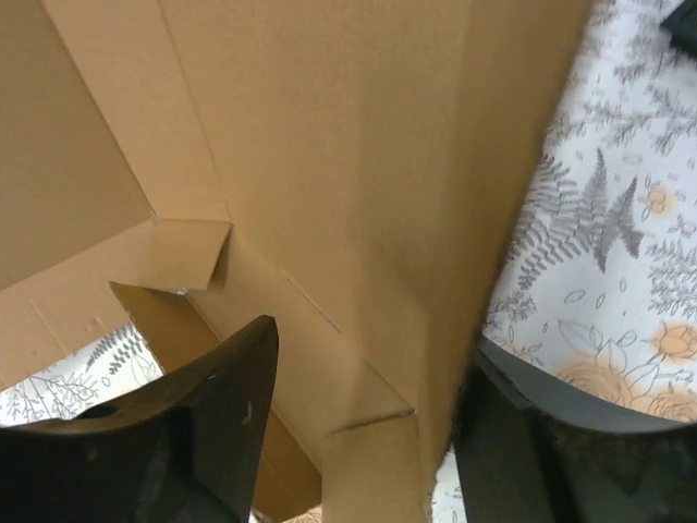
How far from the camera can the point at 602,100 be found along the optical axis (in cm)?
29.2

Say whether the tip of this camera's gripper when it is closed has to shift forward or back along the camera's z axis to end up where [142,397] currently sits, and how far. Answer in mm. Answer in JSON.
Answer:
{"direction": "back", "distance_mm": 63}

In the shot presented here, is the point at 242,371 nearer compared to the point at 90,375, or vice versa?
the point at 242,371

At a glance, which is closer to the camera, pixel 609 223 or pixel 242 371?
pixel 242 371

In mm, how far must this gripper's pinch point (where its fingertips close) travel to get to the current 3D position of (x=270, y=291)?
164

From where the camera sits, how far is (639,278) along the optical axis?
0.840 ft

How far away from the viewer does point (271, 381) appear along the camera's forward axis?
140 millimetres

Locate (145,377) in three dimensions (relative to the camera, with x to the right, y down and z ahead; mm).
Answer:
(-141, 81, 329)

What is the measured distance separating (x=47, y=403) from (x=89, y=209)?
153mm

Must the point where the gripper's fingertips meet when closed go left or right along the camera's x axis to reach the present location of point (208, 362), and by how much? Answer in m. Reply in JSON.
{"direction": "left", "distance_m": 0.034}

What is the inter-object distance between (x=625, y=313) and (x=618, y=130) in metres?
0.11

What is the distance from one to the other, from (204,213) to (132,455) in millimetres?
291

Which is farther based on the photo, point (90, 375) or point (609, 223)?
point (90, 375)

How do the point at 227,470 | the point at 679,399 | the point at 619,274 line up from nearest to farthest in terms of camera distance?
the point at 227,470
the point at 679,399
the point at 619,274

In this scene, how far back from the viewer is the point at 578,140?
289 millimetres

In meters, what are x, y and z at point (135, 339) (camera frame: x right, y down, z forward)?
(-0.153, 0.056, 0.340)

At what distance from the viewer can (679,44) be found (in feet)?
0.90

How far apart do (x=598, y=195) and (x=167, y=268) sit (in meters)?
0.27

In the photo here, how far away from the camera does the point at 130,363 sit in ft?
1.10

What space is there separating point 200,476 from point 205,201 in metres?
0.26

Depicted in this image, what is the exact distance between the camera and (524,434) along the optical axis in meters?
0.07

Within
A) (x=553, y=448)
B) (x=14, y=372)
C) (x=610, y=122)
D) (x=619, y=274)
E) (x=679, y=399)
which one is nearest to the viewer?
(x=553, y=448)

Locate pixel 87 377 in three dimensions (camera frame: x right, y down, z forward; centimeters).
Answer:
(-18.9, 8.4, 34.2)

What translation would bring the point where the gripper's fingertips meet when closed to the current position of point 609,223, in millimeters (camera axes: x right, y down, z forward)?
(149, -42, 120)

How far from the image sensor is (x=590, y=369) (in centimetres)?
25.0

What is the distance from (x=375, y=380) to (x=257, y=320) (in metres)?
0.14

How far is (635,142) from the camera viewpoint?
0.28 metres
